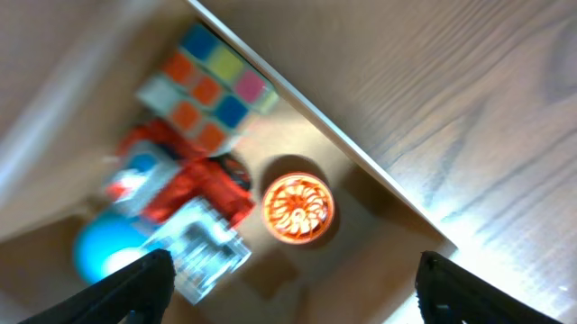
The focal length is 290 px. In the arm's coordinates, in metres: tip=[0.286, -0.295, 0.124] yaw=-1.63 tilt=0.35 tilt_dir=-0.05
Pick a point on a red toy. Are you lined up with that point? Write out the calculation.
Red toy: at (194, 184)
Spot straight below the gripper: (290, 192)
Error right in the image ≈ -0.056 m
Error up in the image ≈ 0.012 m
Image right, in the arm's axes = (cos(yaw), sin(yaw)) = (cos(-1.63), sin(-1.63)) = (-0.059, -0.998)
Image up, in the arm's axes = (-sin(yaw), cos(yaw)) = (0.998, -0.059)
Move = error right × image right + error up × image up = -0.056 × (-0.059, -0.998) + 0.012 × (0.998, -0.059) = (0.015, 0.055) m
Goal = tip + move = (0.286, -0.295) + (0.015, 0.055) = (0.301, -0.240) m
Length of the move = √(0.015² + 0.055²) = 0.057 m
Lined up (within 0.02 m)? 0.057 ≥ 0.02, so no
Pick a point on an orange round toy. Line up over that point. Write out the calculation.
Orange round toy: at (298, 210)
Spot straight below the gripper: (290, 192)
Error right in the image ≈ 0.007 m
Error up in the image ≈ -0.013 m
Image right, in the arm's axes = (cos(yaw), sin(yaw)) = (cos(-1.63), sin(-1.63)) = (-0.059, -0.998)
Image up, in the arm's axes = (-sin(yaw), cos(yaw)) = (0.998, -0.059)
Move = error right × image right + error up × image up = 0.007 × (-0.059, -0.998) + (-0.013) × (0.998, -0.059) = (-0.013, -0.006) m
Goal = tip + move = (0.286, -0.295) + (-0.013, -0.006) = (0.273, -0.301) m
Length of the move = √((-0.013)² + (-0.006)²) = 0.014 m
Lined up before the move (within 0.02 m)? 0.014 < 0.02, so yes
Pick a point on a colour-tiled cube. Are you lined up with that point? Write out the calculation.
Colour-tiled cube: at (206, 81)
Spot straight below the gripper: (290, 192)
Error right in the image ≈ -0.047 m
Error up in the image ≈ 0.071 m
Image right, in the arm's axes = (cos(yaw), sin(yaw)) = (cos(-1.63), sin(-1.63)) = (-0.059, -0.998)
Image up, in the arm's axes = (-sin(yaw), cos(yaw)) = (0.998, -0.059)
Move = error right × image right + error up × image up = -0.047 × (-0.059, -0.998) + 0.071 × (0.998, -0.059) = (0.074, 0.043) m
Goal = tip + move = (0.286, -0.295) + (0.074, 0.043) = (0.360, -0.252) m
Length of the move = √(0.074² + 0.043²) = 0.086 m
Lined up (within 0.02 m)? 0.086 ≥ 0.02, so no
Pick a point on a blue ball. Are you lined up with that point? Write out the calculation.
Blue ball: at (104, 250)
Spot straight below the gripper: (290, 192)
Error right in the image ≈ -0.115 m
Error up in the image ≈ -0.031 m
Image right, in the arm's axes = (cos(yaw), sin(yaw)) = (cos(-1.63), sin(-1.63)) = (-0.059, -0.998)
Image up, in the arm's axes = (-sin(yaw), cos(yaw)) = (0.998, -0.059)
Move = error right × image right + error up × image up = -0.115 × (-0.059, -0.998) + (-0.031) × (0.998, -0.059) = (-0.024, 0.117) m
Goal = tip + move = (0.286, -0.295) + (-0.024, 0.117) = (0.262, -0.178) m
Length of the move = √((-0.024)² + 0.117²) = 0.119 m
Lined up (within 0.02 m)? 0.119 ≥ 0.02, so no
